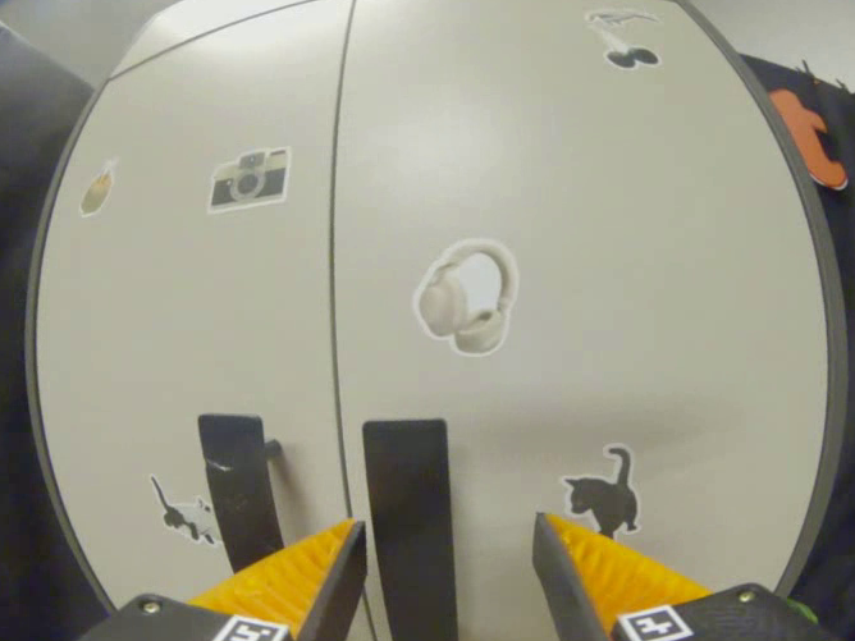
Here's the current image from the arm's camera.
> If the photo were rotated 90 degrees counterclockwise, would the black vertical handle at (407,447) appear below or above the black cat sticker at (600,495)?
below
> If a spotlight sweeping sideways lit the black cat sticker at (600,495) first and then the black vertical handle at (407,447), which way was it moving, left or right?
left
